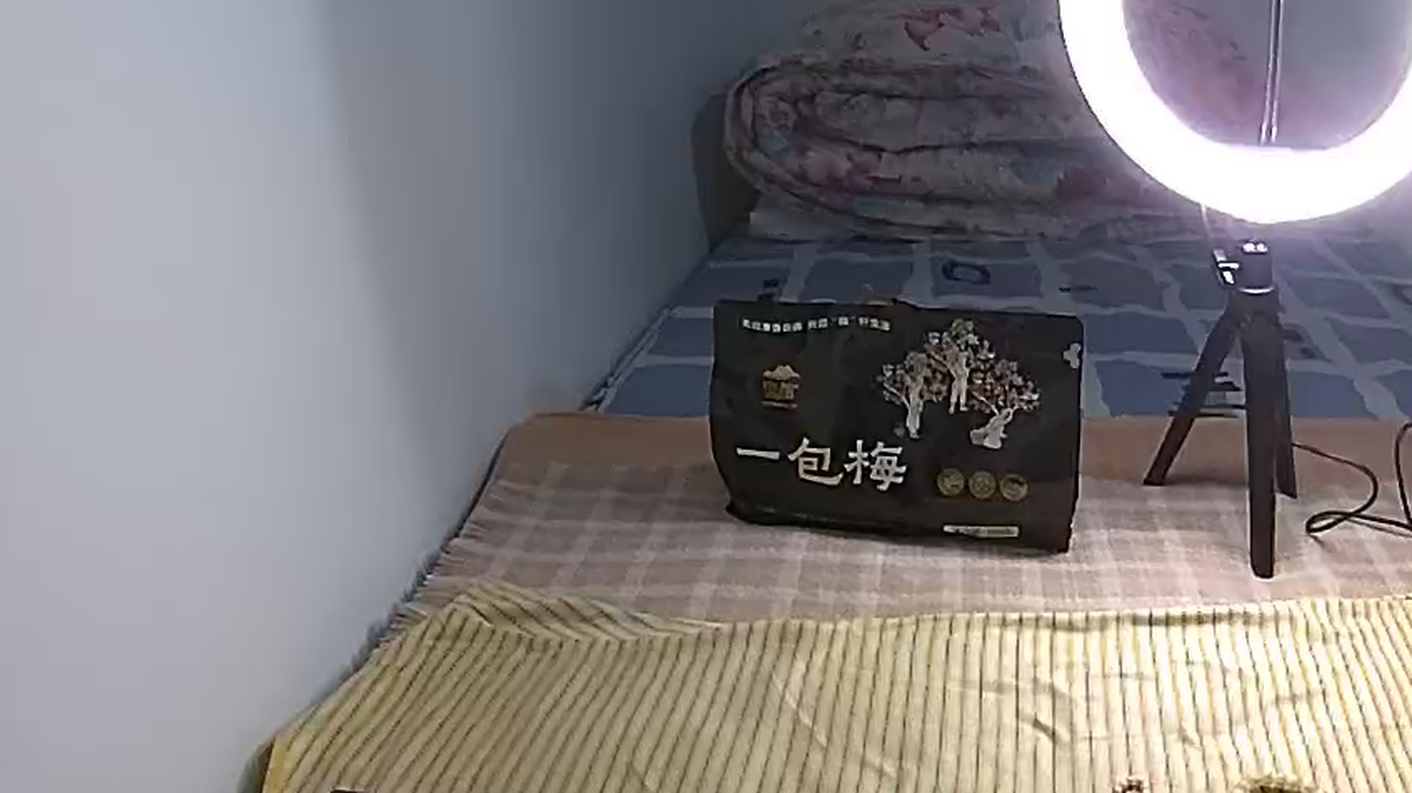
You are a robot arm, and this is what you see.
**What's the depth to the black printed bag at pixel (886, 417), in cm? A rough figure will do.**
64 centimeters

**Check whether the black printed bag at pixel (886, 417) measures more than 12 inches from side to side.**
nope

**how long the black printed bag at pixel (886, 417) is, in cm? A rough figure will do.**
24 centimeters

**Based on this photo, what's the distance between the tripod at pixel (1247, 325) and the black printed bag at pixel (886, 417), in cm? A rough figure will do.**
24 centimeters

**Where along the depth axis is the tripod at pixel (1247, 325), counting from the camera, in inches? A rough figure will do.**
23 inches

